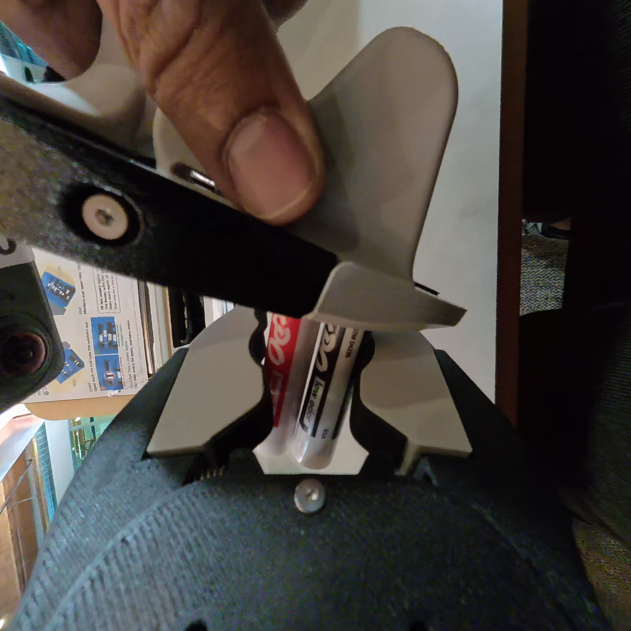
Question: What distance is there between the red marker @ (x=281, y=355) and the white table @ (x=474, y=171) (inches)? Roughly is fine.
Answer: 6 inches

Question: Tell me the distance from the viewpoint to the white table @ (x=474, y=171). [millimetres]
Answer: 152 millimetres

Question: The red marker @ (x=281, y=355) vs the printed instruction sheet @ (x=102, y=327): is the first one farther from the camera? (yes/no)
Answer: no

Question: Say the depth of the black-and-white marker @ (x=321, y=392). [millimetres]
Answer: 96 millimetres

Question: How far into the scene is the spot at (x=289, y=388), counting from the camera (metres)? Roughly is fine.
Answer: 0.10 metres

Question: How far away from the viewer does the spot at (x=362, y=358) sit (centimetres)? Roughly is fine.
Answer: 10 centimetres

